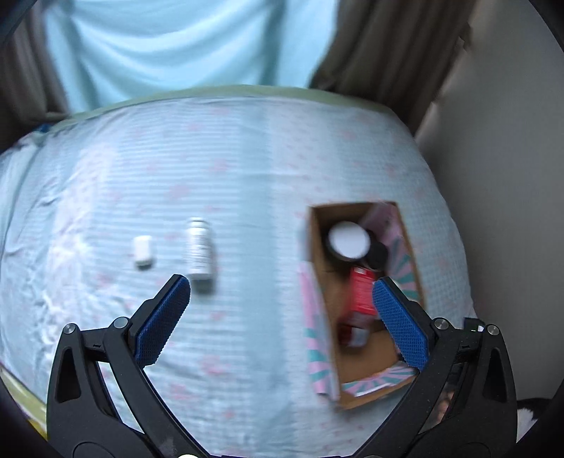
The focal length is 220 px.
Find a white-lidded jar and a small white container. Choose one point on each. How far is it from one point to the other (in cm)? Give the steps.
White-lidded jar: pixel (347, 240), depth ≈ 36.7 cm
Small white container: pixel (142, 251), depth ≈ 35.3 cm
Difference across the image ≈ 38.3 cm
Depth difference = 36.7 − 35.3 = 1.4 cm
Straight-line distance = √(difference across the image² + depth difference²) = √(38.3² + 1.4²) = 38.3 cm
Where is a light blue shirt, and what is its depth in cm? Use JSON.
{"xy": [183, 42], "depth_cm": 59.1}
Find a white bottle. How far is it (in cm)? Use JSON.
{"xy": [200, 252], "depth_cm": 34.6}
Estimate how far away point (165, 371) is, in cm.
27.0
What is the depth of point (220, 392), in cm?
27.0
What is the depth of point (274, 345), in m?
0.33
